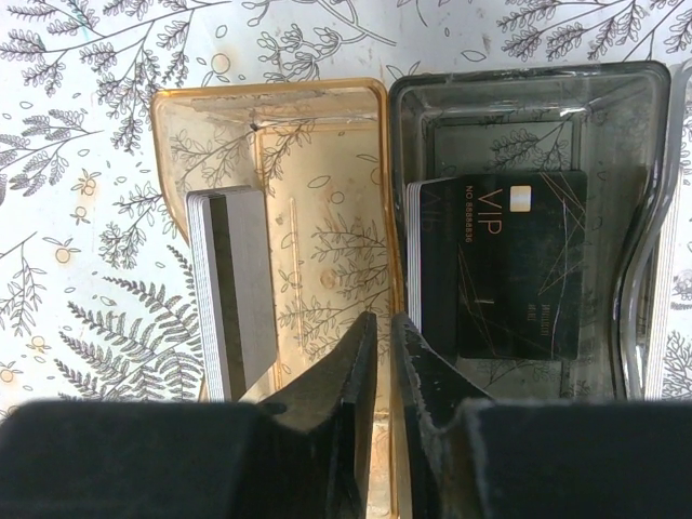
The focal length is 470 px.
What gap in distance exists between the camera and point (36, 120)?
246 millimetres

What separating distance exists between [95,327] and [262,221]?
0.12 metres

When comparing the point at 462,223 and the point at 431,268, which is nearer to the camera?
the point at 431,268

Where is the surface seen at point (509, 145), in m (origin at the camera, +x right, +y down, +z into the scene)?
(0.070, -0.049, 0.195)

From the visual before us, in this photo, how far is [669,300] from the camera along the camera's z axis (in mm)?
192

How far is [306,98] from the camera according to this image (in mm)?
189

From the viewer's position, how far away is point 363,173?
21.3 cm

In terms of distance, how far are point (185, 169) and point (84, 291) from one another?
0.10 meters

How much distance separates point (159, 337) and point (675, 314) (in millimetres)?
252

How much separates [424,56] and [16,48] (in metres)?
0.20

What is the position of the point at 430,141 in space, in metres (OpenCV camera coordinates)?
(0.037, -0.052, 0.203)

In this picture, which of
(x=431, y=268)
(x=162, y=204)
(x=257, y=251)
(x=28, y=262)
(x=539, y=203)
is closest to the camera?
(x=431, y=268)

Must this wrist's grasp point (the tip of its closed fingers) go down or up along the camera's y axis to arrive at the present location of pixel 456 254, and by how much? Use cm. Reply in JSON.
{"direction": "up", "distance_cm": 2.2}

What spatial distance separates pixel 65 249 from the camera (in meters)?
0.26

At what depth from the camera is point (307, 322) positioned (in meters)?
0.23

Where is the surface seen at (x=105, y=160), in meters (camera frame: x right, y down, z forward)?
(-0.119, -0.049, 0.242)

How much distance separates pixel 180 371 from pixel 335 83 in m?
0.17

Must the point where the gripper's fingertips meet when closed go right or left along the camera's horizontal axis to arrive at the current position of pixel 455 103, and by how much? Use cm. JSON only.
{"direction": "right", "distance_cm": 3.3}

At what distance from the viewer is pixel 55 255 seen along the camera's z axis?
0.855 ft

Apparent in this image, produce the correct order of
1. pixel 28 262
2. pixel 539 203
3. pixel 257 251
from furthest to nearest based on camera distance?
pixel 28 262 > pixel 257 251 > pixel 539 203

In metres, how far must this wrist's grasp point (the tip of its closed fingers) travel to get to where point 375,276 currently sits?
0.07

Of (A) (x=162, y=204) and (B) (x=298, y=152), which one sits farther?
(A) (x=162, y=204)

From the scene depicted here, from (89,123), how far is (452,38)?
0.18m

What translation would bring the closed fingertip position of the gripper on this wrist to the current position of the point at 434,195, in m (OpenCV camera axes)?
(0.021, -0.044, 0.023)

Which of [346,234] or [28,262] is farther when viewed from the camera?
[28,262]

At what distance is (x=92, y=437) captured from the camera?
0.03 m

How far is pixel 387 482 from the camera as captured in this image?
24.2 centimetres
